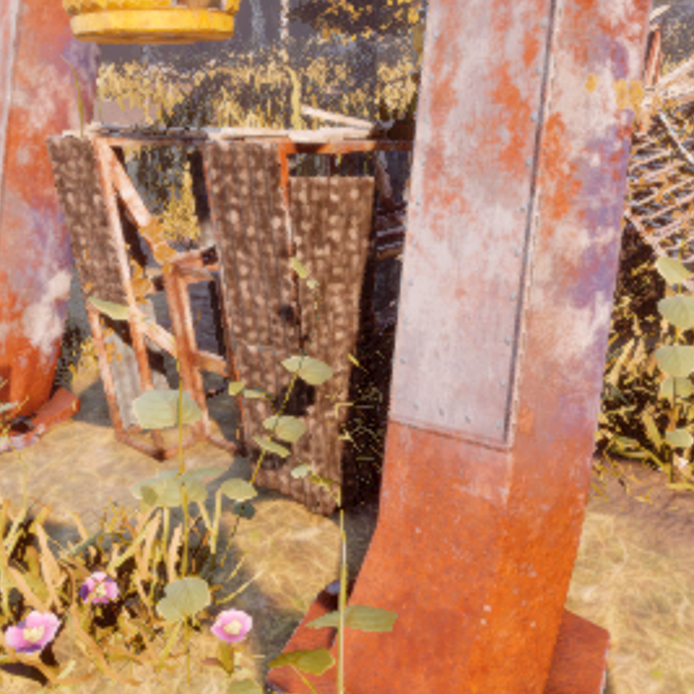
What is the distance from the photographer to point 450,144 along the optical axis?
6.22 metres

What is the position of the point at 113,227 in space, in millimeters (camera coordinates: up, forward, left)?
(1354, 9503, 2729)

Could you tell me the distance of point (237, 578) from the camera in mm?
7455

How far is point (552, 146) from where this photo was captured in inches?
227

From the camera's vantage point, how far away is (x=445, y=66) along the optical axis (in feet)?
20.5

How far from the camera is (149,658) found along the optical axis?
6400mm

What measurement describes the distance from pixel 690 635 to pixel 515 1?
5.21m

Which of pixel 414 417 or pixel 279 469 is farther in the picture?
pixel 279 469

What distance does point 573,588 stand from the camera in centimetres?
777

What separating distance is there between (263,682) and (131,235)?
650 centimetres

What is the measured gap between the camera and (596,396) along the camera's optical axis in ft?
20.1

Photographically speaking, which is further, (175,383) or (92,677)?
(175,383)

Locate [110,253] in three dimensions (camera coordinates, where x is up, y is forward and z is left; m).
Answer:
(1.07, 9.64, 2.80)

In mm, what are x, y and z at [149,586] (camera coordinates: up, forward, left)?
(-2181, 7289, 1809)

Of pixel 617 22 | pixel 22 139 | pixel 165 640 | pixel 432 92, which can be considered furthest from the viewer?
pixel 22 139

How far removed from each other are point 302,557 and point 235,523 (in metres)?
0.79

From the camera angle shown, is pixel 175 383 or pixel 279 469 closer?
pixel 279 469

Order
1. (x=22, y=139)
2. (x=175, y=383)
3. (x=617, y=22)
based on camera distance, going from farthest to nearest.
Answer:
(x=175, y=383) → (x=22, y=139) → (x=617, y=22)

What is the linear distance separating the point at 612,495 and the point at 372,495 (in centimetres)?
248

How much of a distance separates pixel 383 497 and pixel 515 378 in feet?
4.98

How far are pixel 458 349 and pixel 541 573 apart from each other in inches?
68.0

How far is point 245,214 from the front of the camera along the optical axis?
7747mm

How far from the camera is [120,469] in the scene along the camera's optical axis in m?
10.5
